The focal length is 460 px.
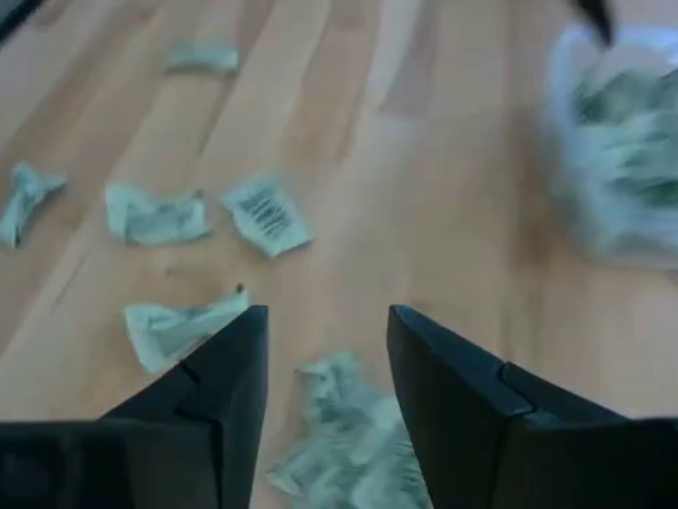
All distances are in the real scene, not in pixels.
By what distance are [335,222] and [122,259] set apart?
0.112 metres

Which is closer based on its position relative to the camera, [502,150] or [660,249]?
[660,249]

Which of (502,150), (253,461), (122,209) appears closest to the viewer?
(253,461)

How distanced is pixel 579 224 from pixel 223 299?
17.8 cm

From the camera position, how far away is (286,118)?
0.945 ft

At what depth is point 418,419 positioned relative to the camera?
0.291 ft

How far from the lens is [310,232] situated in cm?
24.0

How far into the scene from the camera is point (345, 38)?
339 millimetres

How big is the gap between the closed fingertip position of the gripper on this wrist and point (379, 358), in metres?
0.101

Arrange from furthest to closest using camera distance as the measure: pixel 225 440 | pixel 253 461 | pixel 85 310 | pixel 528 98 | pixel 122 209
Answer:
1. pixel 528 98
2. pixel 122 209
3. pixel 85 310
4. pixel 253 461
5. pixel 225 440

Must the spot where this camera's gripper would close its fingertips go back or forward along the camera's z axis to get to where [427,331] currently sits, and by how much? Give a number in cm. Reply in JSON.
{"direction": "back", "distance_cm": 1.9}

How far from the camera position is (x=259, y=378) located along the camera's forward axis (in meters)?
0.090

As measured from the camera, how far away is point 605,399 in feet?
0.666

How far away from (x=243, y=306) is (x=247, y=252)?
0.120 ft

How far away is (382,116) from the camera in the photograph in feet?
0.962

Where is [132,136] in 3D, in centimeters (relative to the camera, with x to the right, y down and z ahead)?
(-12.8, -7.3, 27.2)

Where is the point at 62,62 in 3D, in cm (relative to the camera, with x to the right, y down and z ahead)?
(-19.8, -13.8, 31.0)

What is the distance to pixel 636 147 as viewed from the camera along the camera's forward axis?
0.761ft

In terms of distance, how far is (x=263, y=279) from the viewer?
8.78 inches

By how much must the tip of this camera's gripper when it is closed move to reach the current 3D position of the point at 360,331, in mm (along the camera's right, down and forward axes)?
(10, 17, 102)

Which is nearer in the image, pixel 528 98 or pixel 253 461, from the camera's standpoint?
pixel 253 461

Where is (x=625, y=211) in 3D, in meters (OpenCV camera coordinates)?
(0.124, -0.019, 0.212)

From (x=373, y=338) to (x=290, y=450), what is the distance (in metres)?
0.060

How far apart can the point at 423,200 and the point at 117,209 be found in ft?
0.535

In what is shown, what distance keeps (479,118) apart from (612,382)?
0.556 ft

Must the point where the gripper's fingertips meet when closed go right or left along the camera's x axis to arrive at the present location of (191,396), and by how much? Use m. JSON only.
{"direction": "left", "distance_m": 0.021}
